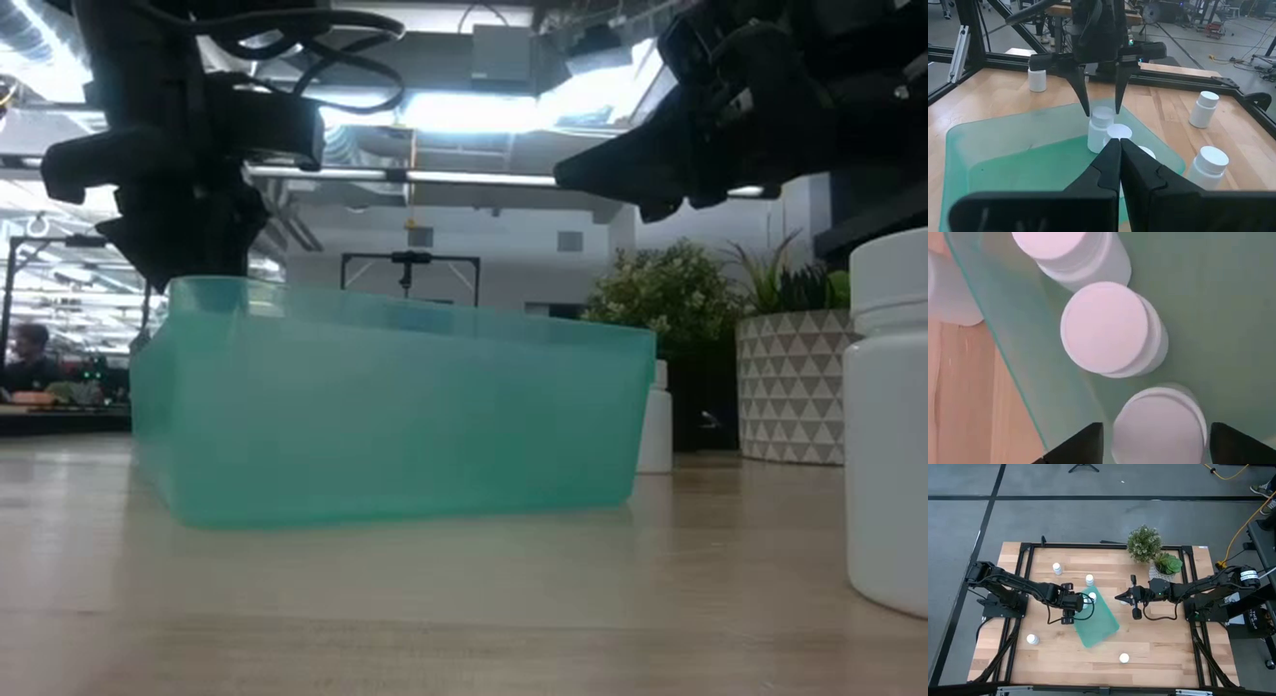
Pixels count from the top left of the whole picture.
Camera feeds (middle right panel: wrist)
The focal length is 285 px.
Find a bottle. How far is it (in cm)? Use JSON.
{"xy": [1159, 436], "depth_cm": 10.3}
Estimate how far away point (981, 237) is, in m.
0.19
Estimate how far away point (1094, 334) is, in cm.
10.7
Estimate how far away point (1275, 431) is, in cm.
16.0
